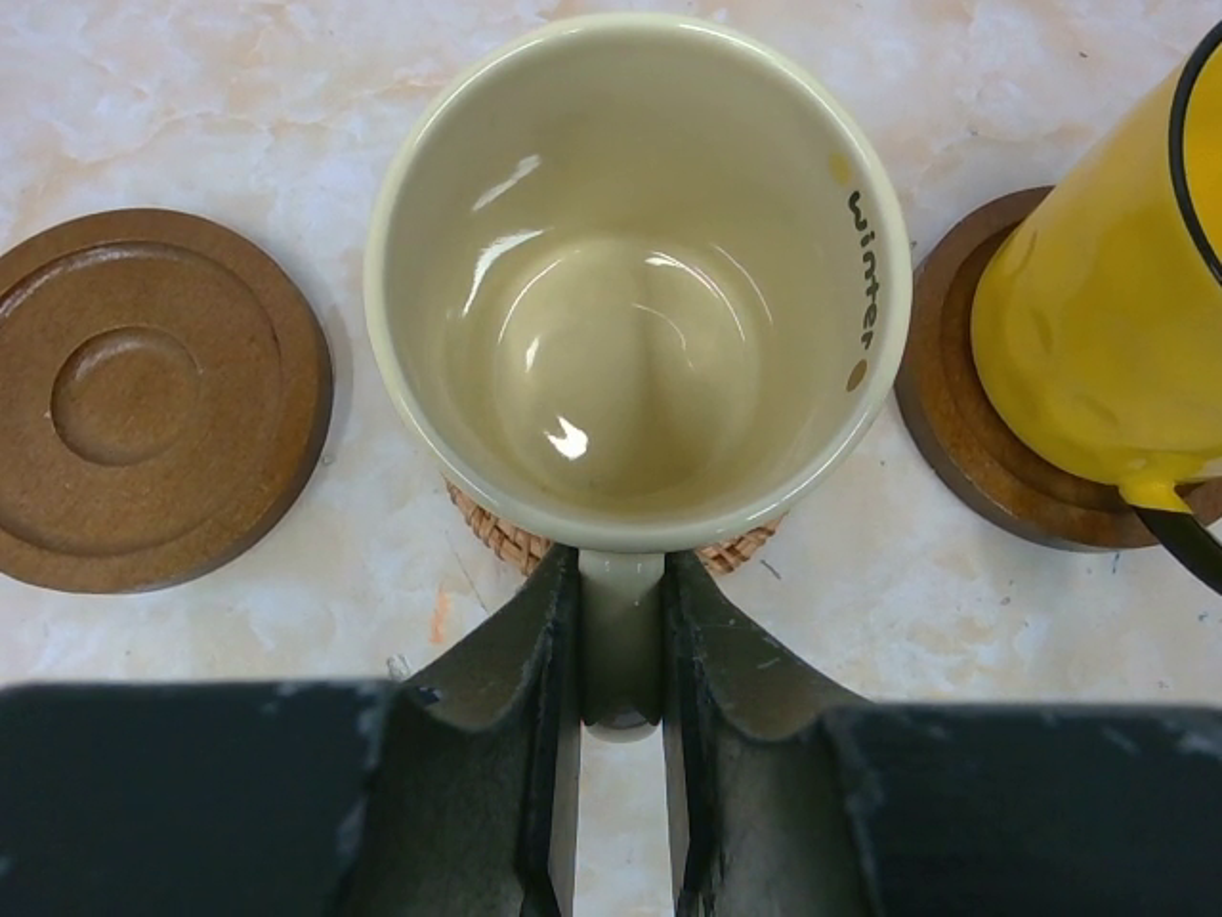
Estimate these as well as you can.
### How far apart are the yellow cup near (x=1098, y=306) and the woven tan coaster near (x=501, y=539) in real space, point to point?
Measured in 3D, the distance from the yellow cup near (x=1098, y=306) to the woven tan coaster near (x=501, y=539) is 15.1 cm.

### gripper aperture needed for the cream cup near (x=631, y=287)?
The physical width of the cream cup near (x=631, y=287) comes out to 7.2 cm.

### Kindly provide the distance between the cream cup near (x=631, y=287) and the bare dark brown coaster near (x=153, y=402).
A string stretched from the cream cup near (x=631, y=287) to the bare dark brown coaster near (x=153, y=402) would measure 14.9 cm.

